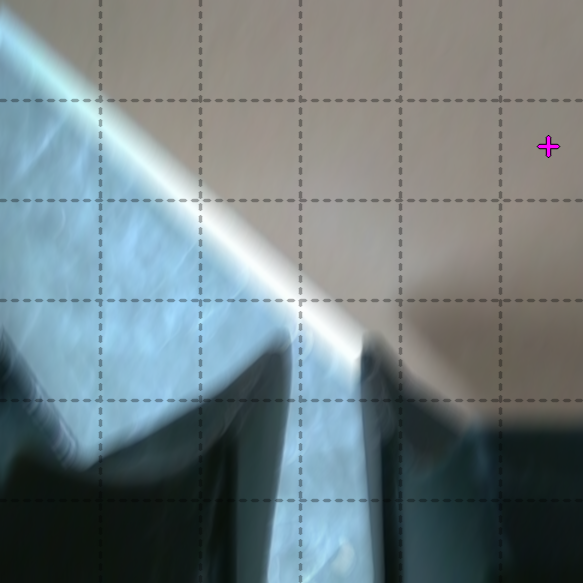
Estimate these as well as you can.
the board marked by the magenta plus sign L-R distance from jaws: right: 6.4 cm
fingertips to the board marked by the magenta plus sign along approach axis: 4.7 cm
